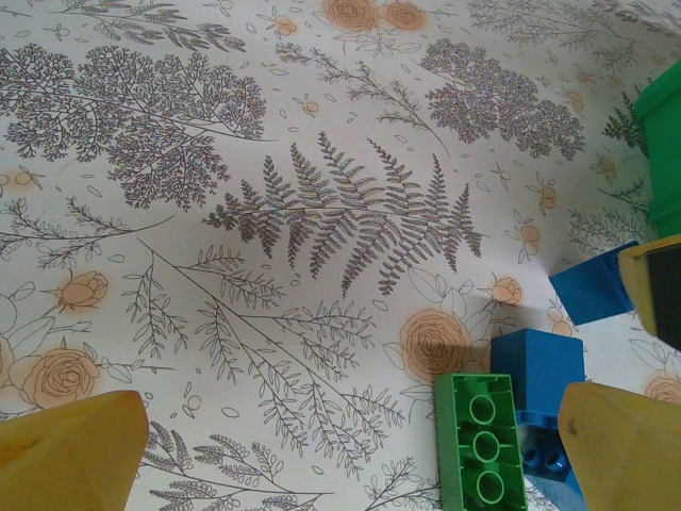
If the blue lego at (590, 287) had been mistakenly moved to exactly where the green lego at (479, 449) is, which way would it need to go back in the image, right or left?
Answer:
right
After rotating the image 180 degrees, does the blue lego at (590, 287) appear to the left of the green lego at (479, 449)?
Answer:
yes
